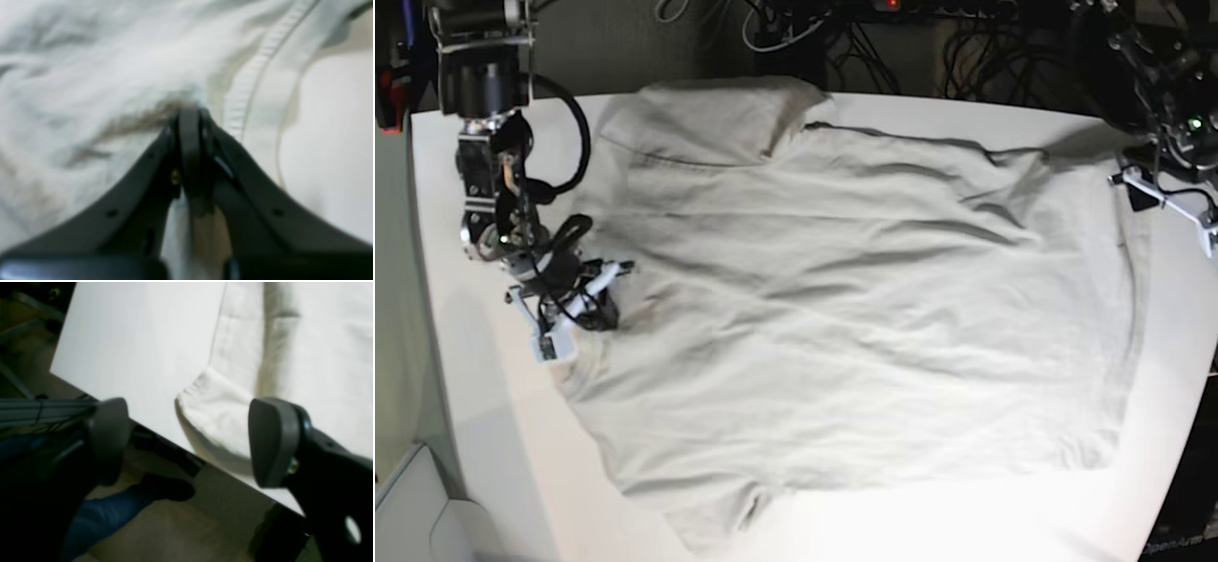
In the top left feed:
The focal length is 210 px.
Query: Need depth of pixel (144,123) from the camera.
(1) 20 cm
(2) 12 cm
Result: (2) 12 cm
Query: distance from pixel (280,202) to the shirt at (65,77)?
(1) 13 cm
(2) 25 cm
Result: (1) 13 cm
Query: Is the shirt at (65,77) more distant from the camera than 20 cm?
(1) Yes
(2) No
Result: (2) No
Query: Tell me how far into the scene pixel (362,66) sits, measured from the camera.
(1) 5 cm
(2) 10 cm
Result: (2) 10 cm
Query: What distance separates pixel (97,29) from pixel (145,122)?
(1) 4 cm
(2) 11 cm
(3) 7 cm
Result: (3) 7 cm
